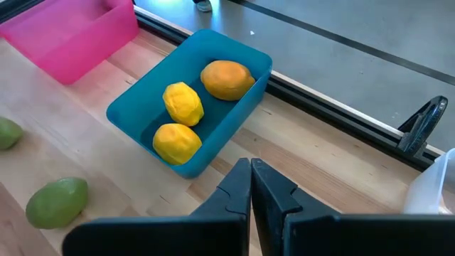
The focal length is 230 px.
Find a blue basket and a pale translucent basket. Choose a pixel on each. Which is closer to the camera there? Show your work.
Blue basket: at (210, 143), depth ≈ 25.2 cm
Pale translucent basket: at (437, 188), depth ≈ 20.8 cm
Depths: 20.8 < 25.2
Closer: pale translucent basket
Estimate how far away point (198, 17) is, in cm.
192.4
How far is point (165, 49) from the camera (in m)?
0.409
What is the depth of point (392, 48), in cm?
159.9
